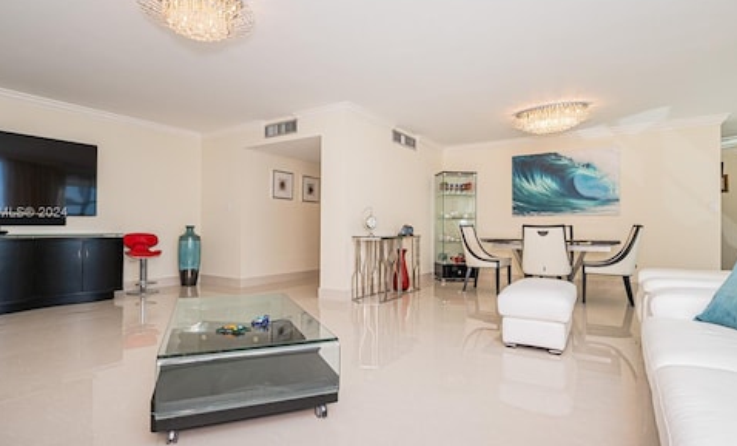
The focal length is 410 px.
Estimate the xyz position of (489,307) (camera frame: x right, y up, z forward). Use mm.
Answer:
(1337, -936, 4560)

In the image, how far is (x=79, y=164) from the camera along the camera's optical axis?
487 cm

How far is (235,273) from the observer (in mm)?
5987

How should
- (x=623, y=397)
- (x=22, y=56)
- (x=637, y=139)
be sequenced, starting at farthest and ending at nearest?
(x=637, y=139) → (x=22, y=56) → (x=623, y=397)

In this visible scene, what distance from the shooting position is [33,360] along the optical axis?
105 inches

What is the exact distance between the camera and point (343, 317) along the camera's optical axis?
13.3 feet

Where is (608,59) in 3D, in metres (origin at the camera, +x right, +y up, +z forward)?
(2.13, 1.46, 3.62)

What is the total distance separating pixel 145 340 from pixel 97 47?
2.44 m

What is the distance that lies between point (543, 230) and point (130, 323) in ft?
14.3

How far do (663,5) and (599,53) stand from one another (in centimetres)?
76

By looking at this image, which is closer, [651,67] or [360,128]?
[651,67]

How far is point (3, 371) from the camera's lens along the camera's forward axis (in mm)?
2459

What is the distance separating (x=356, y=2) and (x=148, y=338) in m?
2.93

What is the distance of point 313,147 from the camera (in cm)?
592

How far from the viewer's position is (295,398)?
1830mm

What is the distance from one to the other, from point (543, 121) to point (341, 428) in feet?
14.4

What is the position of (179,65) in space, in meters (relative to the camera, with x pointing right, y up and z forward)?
(-1.76, 1.47, 3.74)

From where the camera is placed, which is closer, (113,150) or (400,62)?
(400,62)

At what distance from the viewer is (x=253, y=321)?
2375 mm

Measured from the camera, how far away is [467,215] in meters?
7.15

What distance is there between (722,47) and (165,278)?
22.4 feet

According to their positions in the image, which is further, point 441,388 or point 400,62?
point 400,62

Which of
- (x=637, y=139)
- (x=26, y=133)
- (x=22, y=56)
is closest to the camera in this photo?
(x=22, y=56)
